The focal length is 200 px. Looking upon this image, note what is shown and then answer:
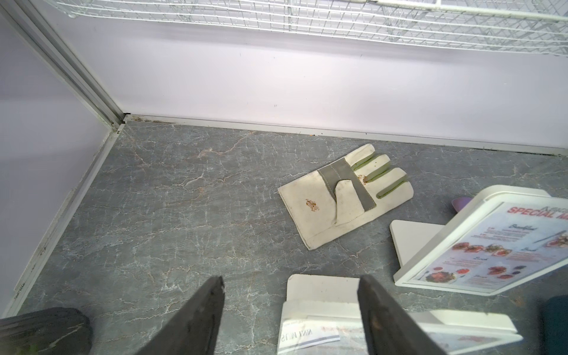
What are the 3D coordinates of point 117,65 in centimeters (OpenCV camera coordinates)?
(-34.6, -21.1, 40.8)

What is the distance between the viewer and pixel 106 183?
0.401m

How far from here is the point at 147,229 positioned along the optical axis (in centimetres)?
36.3

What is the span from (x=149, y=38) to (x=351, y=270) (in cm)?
53.4

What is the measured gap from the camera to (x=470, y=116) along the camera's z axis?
0.461 metres

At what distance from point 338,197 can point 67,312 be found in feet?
1.475

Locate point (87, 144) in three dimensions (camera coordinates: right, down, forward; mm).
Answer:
(-447, -63, 447)

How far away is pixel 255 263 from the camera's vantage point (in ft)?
1.130

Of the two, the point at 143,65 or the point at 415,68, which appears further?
the point at 143,65

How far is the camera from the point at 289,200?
39.7cm

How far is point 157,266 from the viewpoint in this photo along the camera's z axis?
33.5 centimetres

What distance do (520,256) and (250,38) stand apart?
49.6 centimetres

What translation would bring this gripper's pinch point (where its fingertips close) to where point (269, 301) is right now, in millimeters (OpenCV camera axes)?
(-27, 139, 224)

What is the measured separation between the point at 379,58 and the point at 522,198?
11.55 inches

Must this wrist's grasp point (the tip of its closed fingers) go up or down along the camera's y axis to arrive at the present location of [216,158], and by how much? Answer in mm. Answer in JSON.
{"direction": "up", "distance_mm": 84}

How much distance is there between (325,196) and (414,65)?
0.287 metres

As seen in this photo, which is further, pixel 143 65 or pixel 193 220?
pixel 143 65

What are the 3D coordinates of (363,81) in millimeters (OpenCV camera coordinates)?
(157, -179, 407)

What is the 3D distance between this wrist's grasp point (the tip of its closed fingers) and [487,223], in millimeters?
248

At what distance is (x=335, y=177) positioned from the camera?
424mm

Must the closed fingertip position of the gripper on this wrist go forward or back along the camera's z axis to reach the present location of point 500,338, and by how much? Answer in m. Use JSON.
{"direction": "forward", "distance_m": 0.052}

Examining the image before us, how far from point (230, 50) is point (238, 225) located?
1.011 feet

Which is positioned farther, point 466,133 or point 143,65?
point 466,133

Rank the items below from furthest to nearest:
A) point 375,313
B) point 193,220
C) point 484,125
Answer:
point 484,125
point 193,220
point 375,313

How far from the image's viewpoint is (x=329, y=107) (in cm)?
46.0

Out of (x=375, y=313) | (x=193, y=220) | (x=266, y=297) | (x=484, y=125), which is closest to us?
(x=375, y=313)

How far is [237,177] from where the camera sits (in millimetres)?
420
